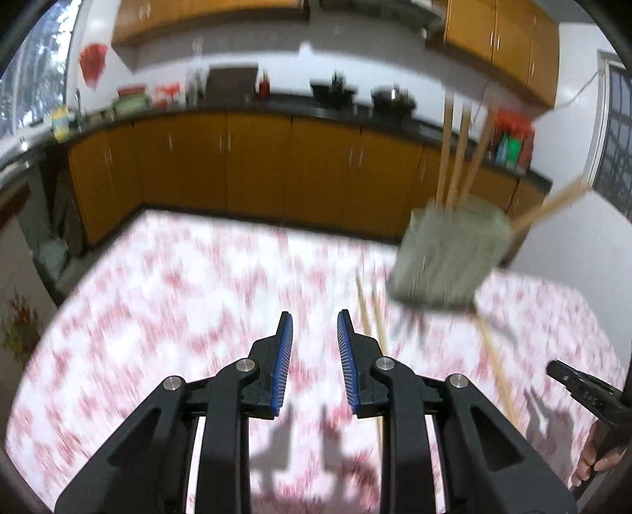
From the camera, the spot at (x=245, y=84) is more distant than the spot at (x=322, y=350) by 1.19 m.
Along the camera's viewing axis, the spot at (x=476, y=181) is 1.25 m out.
Measured from the camera, the spot at (x=147, y=355) is 0.19 m away.
How much farther the spot at (x=277, y=187) is than the spot at (x=505, y=354) from the camera: 1.15 m.
Looking through the camera, the spot at (x=361, y=201) is about 1.42 m away.
The estimated distance from the spot at (x=147, y=355) to the spot at (x=277, y=187) is 1.32 m.
